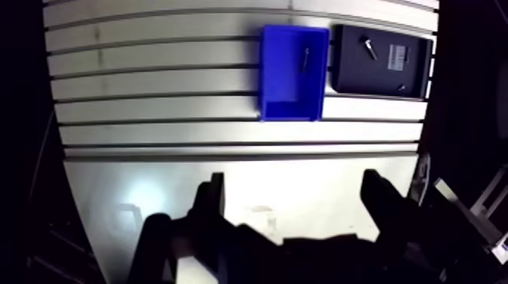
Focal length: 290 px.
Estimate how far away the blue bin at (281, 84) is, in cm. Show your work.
True size ≈ 10.8 cm
Edge pixels: (259, 72), (326, 74)
Apparent size = √((326 − 259)² + (74 − 72)²) = 67 px
Depth = focal length × true size / apparent size = 290 × 10.8 / 67 = 46.7 cm
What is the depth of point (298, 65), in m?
0.50
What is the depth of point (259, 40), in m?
0.47
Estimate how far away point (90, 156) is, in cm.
55.1
